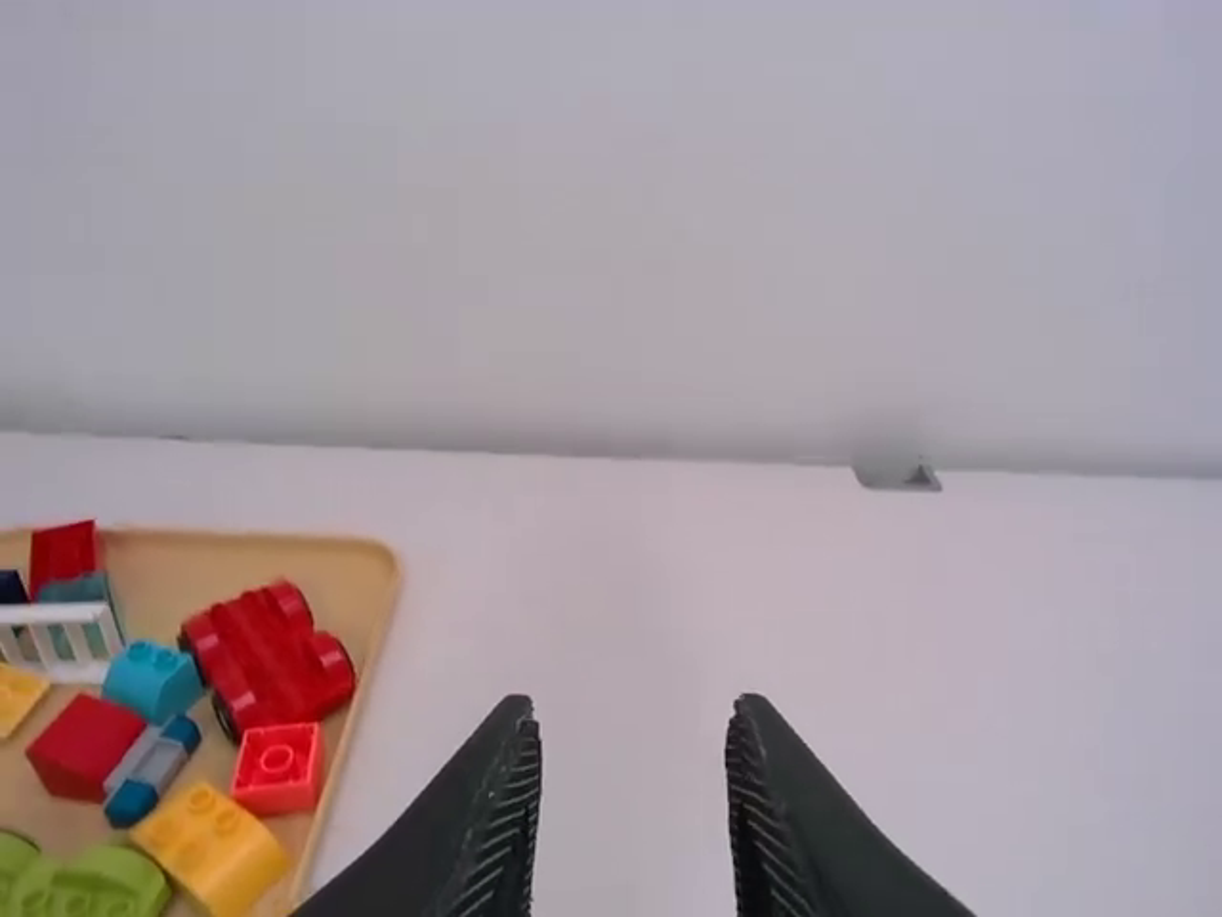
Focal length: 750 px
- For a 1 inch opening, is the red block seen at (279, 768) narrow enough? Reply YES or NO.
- NO
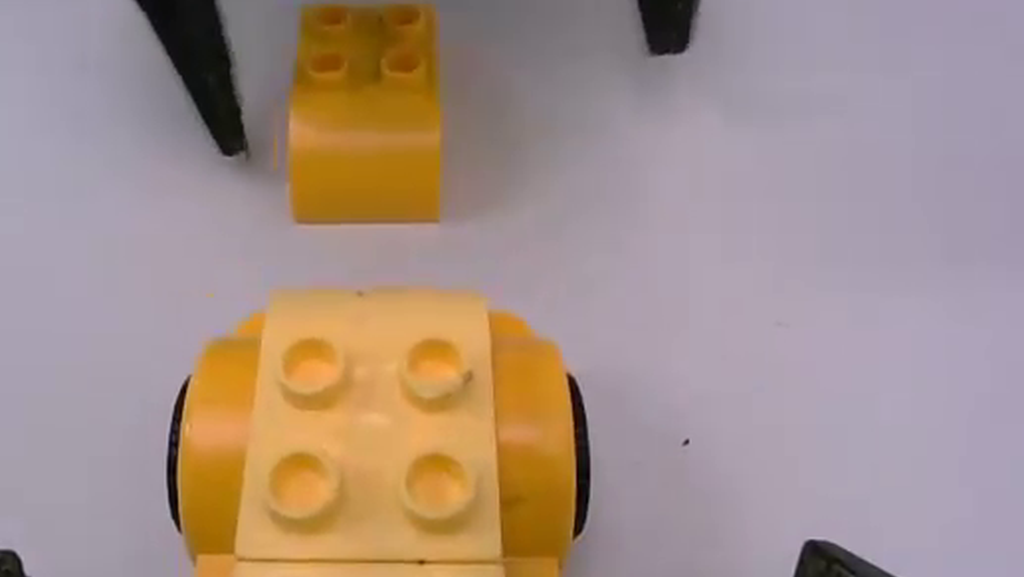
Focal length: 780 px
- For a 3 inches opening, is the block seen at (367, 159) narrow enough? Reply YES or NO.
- YES
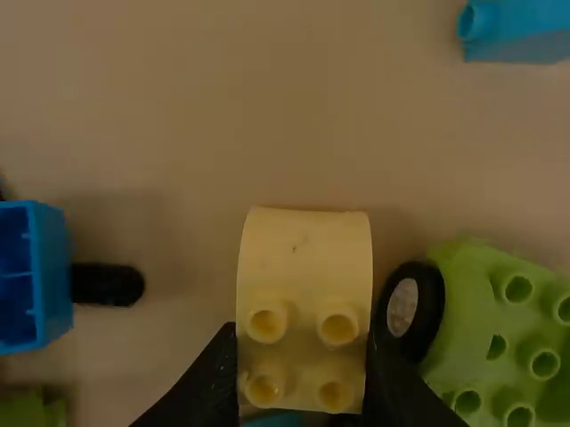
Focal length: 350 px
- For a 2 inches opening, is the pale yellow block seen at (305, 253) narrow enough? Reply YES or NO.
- YES
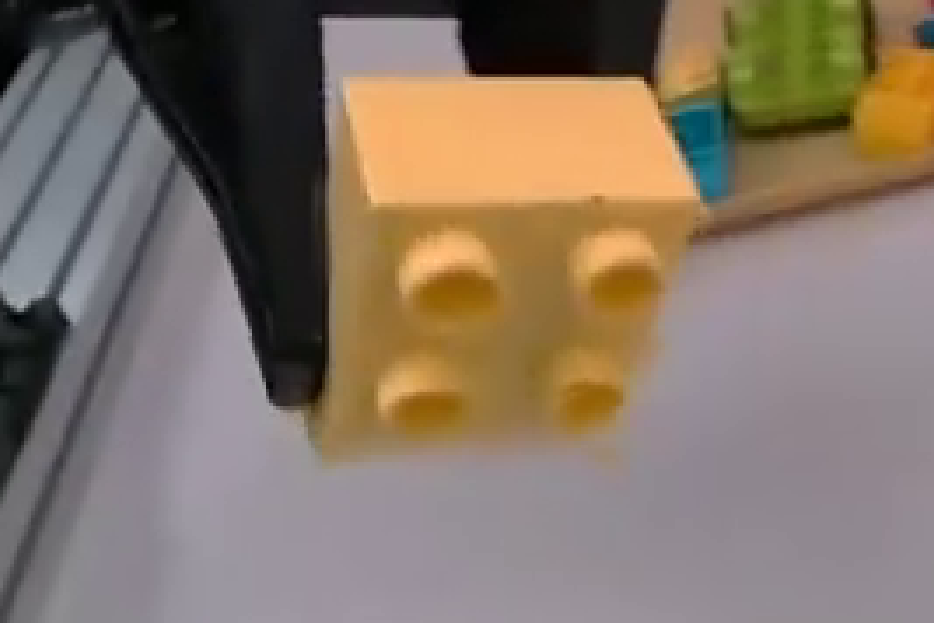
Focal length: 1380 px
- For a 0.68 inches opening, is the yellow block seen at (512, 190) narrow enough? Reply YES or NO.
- NO
